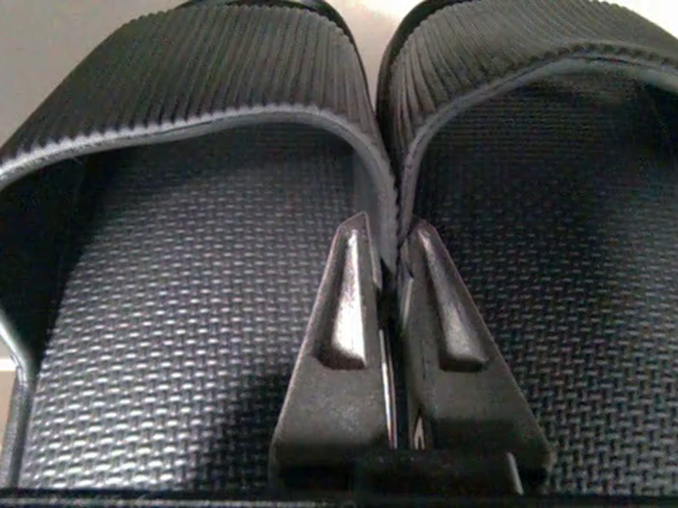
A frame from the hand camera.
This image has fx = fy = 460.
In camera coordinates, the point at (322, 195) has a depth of 0.141 m.
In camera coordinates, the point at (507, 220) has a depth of 0.143 m.
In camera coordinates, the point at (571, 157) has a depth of 0.151 m.
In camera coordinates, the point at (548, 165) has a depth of 0.151 m.
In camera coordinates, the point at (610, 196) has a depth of 0.144 m.
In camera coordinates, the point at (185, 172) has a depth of 0.134 m.
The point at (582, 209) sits 0.145 m from the camera.
